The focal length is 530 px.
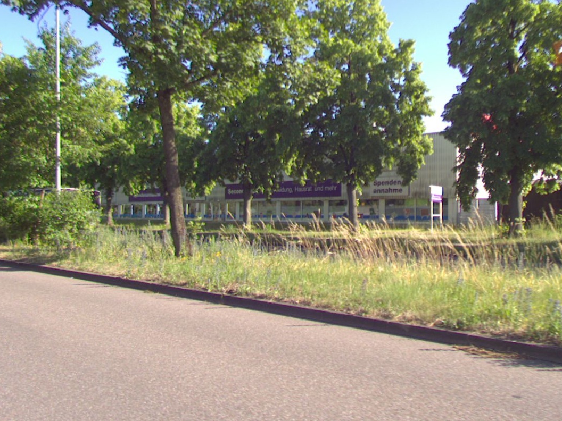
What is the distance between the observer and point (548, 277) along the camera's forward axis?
7.51 meters

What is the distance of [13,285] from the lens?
10.6 metres

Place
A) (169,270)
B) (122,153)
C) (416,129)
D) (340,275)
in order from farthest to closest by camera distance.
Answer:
1. (122,153)
2. (416,129)
3. (169,270)
4. (340,275)

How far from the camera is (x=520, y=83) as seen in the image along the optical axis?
23.5 metres

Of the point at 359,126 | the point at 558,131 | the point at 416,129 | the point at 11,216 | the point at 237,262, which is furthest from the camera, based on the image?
the point at 359,126

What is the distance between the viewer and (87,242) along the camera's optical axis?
54.9 feet

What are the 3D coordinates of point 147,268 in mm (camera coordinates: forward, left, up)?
(10901, 2666, -1138)

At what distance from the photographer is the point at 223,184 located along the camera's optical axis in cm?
4364

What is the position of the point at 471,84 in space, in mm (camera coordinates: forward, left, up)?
(23698, -8719, 5615)

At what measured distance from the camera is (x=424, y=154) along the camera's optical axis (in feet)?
112

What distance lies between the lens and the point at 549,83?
78.9 feet

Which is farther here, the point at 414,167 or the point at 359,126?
the point at 359,126

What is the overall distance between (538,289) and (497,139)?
60.6 ft

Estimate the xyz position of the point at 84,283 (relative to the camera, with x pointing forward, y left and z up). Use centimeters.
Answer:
(1073, 386, -138)

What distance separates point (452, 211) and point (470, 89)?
1395 cm

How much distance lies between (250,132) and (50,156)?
17715mm

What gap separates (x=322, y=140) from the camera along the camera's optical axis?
32661 mm

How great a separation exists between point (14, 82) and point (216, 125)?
679 inches

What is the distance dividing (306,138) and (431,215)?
12229 millimetres

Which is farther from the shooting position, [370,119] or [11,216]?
[370,119]

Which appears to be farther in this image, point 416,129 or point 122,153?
point 122,153

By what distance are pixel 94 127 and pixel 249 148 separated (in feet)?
60.6

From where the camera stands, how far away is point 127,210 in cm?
6752
